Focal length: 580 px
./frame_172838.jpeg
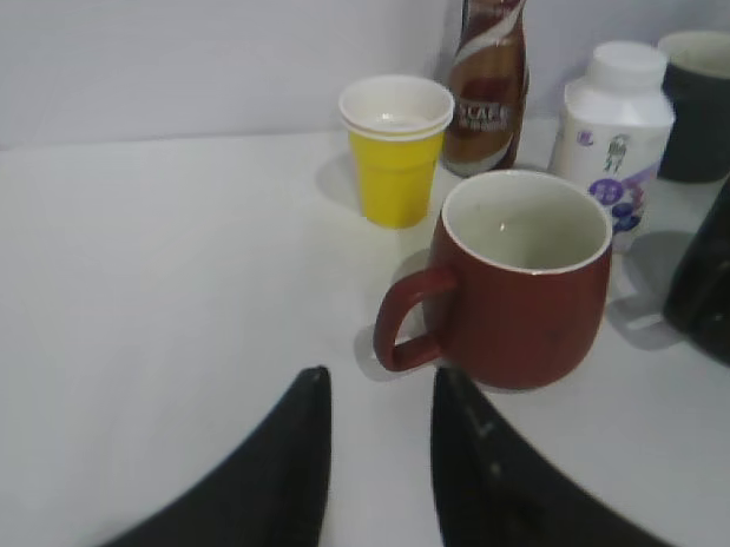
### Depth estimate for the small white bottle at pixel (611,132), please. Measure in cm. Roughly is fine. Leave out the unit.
32

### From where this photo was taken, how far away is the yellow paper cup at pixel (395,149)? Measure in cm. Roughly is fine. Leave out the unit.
34

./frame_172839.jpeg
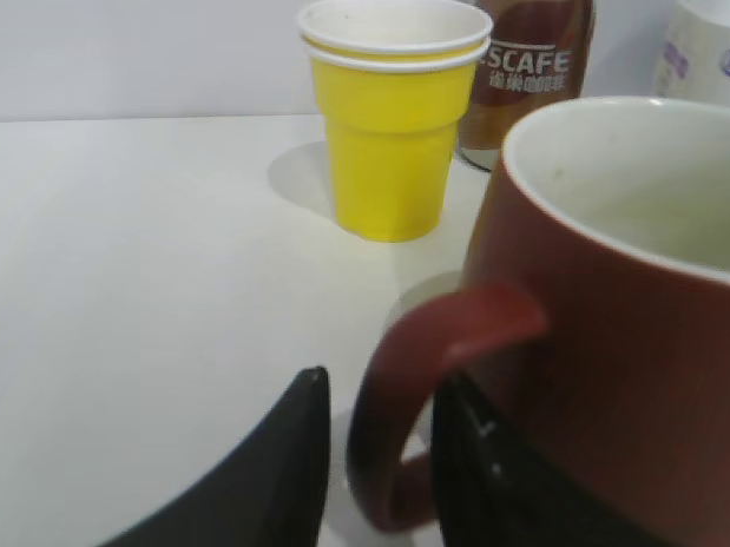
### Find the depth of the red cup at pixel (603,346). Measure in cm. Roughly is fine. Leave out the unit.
10

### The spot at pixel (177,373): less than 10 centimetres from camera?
no

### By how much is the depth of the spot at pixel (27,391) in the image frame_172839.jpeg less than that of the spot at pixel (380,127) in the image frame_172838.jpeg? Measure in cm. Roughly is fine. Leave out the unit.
15

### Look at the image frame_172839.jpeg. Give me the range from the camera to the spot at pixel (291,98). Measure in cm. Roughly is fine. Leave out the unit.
34

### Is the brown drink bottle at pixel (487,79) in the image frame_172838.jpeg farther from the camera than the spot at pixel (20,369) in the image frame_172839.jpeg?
yes

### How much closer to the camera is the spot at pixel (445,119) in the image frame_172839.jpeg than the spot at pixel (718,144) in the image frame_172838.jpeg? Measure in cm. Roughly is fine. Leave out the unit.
19

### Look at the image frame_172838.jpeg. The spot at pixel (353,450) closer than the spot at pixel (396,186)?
yes

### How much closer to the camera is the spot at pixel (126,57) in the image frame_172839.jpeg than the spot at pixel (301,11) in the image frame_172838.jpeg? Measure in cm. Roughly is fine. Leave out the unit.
10

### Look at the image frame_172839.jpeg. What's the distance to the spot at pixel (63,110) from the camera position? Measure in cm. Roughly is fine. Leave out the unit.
34

